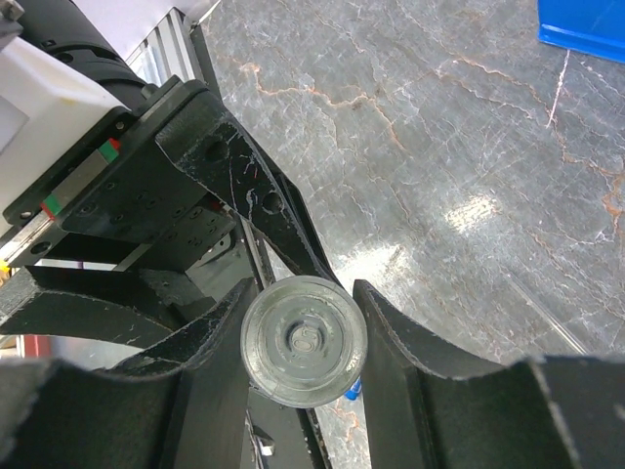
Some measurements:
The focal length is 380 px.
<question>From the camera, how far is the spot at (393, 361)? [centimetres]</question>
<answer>7.5</answer>
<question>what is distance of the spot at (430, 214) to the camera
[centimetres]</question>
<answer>33.9</answer>
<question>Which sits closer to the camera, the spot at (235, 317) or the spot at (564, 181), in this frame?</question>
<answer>spot at (235, 317)</answer>
